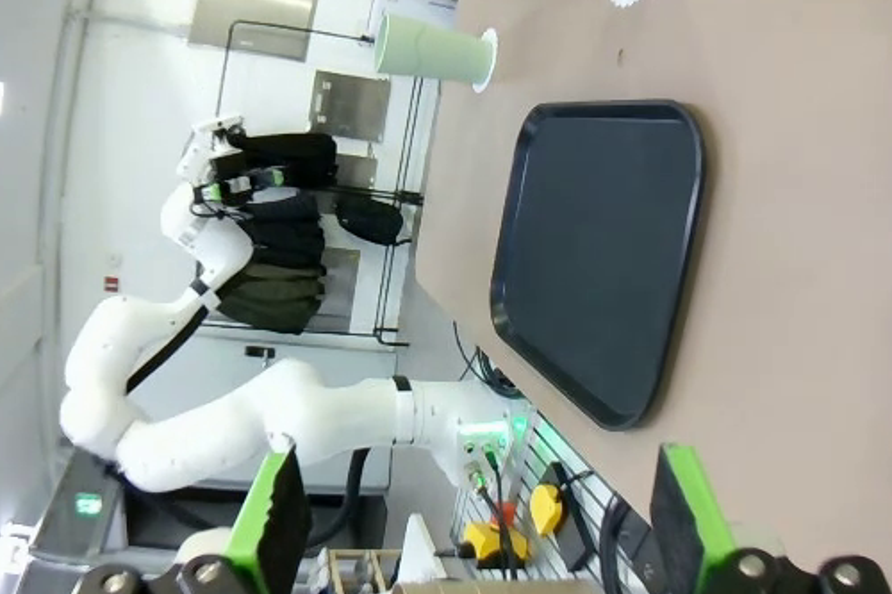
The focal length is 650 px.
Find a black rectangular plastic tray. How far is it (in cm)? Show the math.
Position in the image: (605, 188)
Endpoints: (567, 396), (621, 103)
Apparent size = √((621 - 567)² + (396 - 103)²) = 298 px
Real size ≈ 26.4 cm
Distance = focal length × real size / apparent size = 650 × 26.4 / 298 = 57.6 cm
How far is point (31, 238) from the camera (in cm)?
351.4
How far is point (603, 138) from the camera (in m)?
0.57
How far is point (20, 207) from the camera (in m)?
3.28
